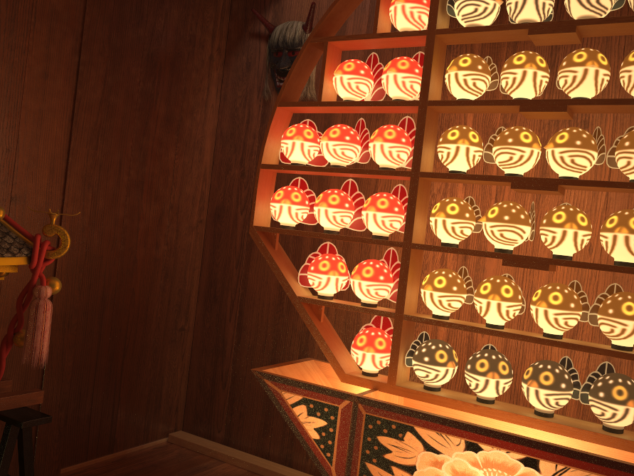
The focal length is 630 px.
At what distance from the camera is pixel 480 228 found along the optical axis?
1909 mm

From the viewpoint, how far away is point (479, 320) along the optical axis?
2423 mm

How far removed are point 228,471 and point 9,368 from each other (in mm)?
1009

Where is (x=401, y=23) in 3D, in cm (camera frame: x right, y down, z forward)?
(27, -68, 199)

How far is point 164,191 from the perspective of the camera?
294cm

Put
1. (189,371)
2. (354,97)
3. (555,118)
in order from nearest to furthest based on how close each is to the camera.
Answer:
(555,118)
(354,97)
(189,371)

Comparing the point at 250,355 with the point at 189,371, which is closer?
the point at 250,355

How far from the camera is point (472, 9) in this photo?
1858 mm

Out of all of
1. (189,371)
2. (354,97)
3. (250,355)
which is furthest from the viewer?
(189,371)

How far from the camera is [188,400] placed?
10.5 ft

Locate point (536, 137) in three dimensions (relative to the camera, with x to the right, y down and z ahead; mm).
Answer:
(629, -289, 1773)

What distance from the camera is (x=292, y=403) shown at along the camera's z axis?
1.97 meters

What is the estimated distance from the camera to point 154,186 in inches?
114

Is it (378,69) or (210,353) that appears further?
(210,353)

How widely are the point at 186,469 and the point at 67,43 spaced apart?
182cm

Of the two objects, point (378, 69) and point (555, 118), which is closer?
point (555, 118)

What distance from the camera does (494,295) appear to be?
1.75m

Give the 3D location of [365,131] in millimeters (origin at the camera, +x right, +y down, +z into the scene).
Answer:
(166, -363, 2139)

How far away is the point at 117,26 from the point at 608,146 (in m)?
1.99

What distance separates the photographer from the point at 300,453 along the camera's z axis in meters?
2.82

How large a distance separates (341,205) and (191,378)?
1552 mm

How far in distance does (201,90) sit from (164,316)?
1100 millimetres

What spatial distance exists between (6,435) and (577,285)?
1.72 meters
